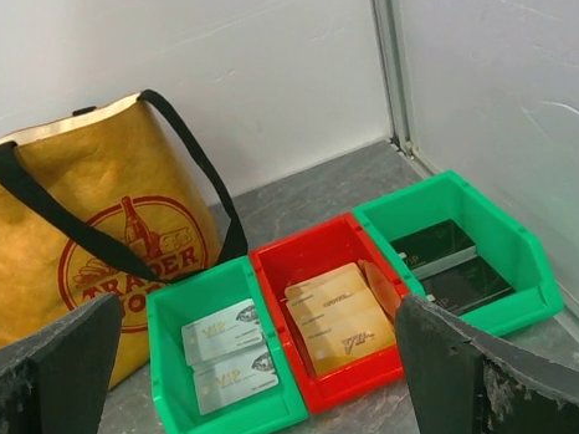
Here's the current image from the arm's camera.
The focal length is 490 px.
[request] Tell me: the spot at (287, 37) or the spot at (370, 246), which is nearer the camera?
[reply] the spot at (370, 246)
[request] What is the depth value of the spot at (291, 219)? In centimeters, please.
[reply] around 69.0cm
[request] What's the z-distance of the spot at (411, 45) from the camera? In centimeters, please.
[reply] around 68.1cm
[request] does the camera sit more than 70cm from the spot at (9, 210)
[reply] no
